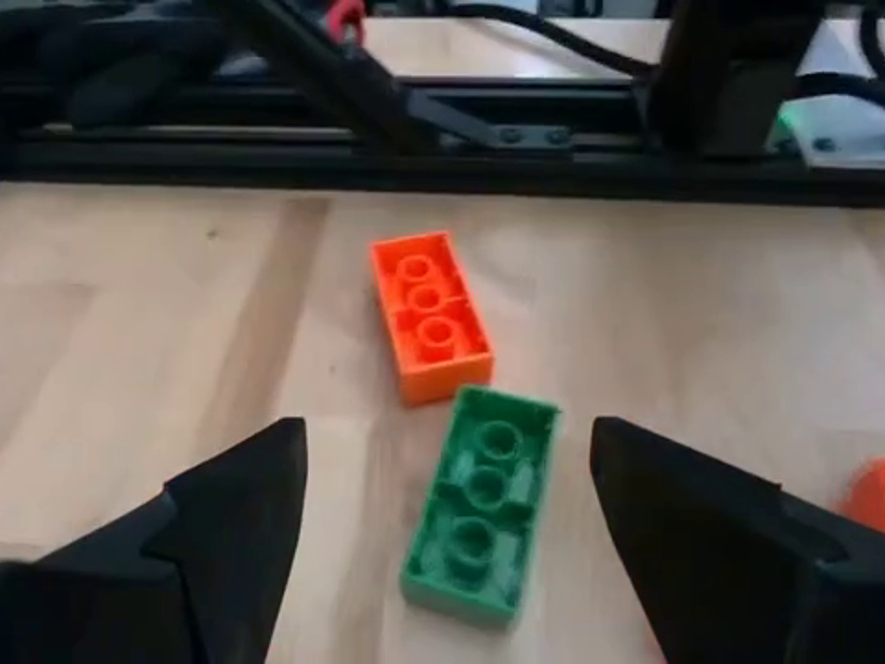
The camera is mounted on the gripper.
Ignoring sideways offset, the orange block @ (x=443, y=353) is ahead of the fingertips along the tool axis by 3.7 inches.
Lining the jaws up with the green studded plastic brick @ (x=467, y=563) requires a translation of 0.3 inches to the right and 2.3 inches down.
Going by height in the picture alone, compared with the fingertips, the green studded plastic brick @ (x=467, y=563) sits lower.
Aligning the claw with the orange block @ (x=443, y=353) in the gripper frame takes 0.1 inches to the right and 0.8 inches down.
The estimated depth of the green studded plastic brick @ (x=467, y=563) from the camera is 6.3 inches.
